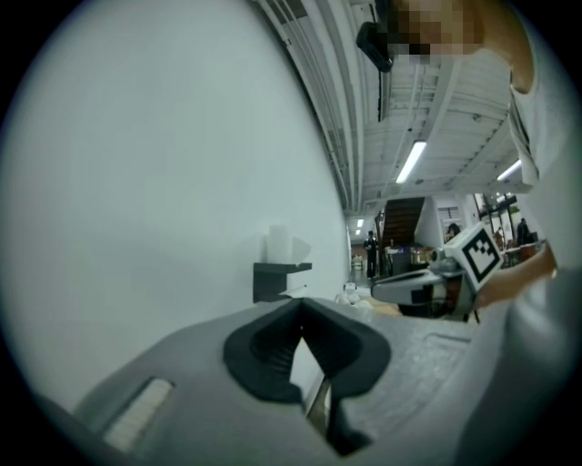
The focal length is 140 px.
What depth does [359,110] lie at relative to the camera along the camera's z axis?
1.049 metres

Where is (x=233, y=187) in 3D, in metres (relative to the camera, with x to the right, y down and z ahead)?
(-0.127, -0.093, 0.269)

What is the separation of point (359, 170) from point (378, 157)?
52.9cm

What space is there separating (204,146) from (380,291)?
36.8cm

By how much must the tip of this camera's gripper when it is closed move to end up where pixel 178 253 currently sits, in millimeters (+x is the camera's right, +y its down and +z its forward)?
(-170, -22, 50)

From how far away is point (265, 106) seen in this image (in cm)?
39.2

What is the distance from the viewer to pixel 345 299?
4.021 feet

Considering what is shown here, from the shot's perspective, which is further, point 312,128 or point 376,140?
point 376,140

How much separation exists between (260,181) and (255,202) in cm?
7.1

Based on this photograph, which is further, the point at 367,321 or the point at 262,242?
the point at 262,242

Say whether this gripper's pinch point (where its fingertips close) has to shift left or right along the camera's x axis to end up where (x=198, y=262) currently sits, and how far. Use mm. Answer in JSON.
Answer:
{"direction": "left", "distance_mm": 157}

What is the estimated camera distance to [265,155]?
1.279ft

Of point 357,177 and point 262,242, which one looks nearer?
point 262,242

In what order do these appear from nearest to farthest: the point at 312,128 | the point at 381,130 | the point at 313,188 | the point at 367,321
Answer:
the point at 367,321
the point at 313,188
the point at 312,128
the point at 381,130

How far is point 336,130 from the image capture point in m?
1.413

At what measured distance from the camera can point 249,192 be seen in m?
0.318

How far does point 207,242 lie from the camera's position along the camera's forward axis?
0.684 ft

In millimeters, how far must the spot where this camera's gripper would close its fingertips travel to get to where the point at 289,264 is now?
196

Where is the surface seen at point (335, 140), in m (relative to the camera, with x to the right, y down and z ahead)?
(0.549, -1.200, 1.573)

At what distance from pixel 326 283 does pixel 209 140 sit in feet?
3.604

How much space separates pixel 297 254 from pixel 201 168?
27.5 cm

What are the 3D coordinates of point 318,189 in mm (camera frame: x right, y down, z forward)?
(200, -331, 1047)

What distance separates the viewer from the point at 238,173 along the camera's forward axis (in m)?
0.285

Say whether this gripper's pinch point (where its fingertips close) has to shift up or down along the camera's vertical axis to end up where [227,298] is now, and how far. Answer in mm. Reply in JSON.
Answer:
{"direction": "down", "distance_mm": 73}

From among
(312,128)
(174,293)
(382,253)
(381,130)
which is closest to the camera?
(174,293)

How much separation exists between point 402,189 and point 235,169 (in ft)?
12.726

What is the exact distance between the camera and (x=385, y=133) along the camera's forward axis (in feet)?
5.027
